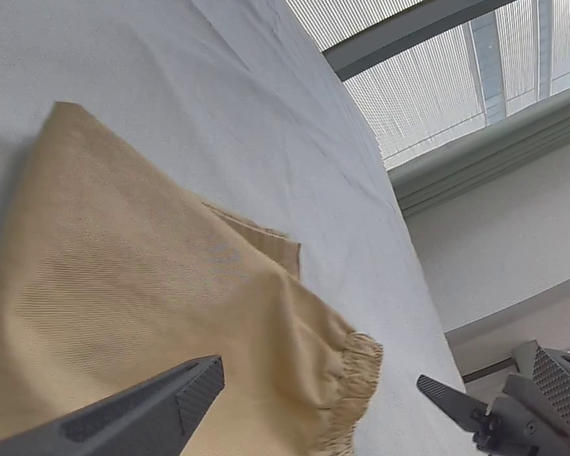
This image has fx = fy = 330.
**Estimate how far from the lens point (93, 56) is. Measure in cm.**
20.2

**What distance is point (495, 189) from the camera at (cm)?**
172.6

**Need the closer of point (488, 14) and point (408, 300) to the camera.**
point (408, 300)

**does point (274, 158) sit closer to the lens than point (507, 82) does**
yes

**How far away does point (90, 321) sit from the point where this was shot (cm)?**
12.3

